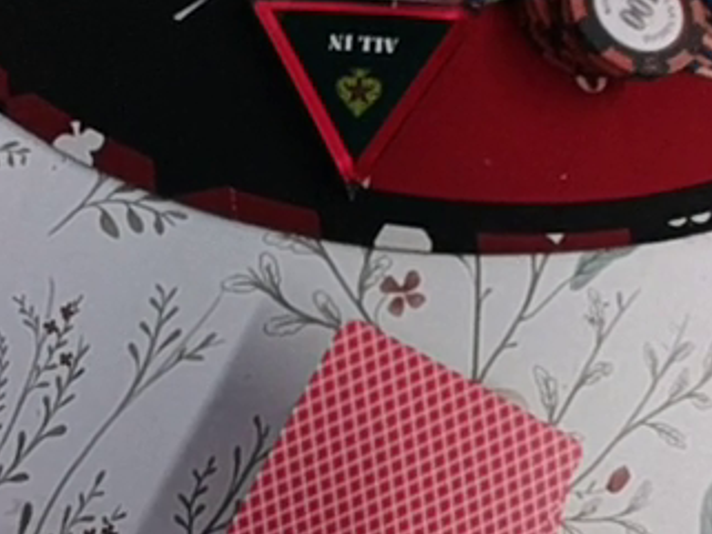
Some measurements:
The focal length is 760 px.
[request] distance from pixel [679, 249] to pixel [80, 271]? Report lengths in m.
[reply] Around 0.171m.
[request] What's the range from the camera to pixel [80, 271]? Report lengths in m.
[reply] Around 0.202m.
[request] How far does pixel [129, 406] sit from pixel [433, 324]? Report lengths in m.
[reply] Around 0.085m.
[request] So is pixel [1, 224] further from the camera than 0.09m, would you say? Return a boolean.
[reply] True
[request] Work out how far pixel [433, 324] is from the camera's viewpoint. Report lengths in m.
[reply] Around 0.202m.
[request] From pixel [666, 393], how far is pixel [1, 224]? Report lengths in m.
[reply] Around 0.197m.
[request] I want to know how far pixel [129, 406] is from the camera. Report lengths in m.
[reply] Around 0.196m.
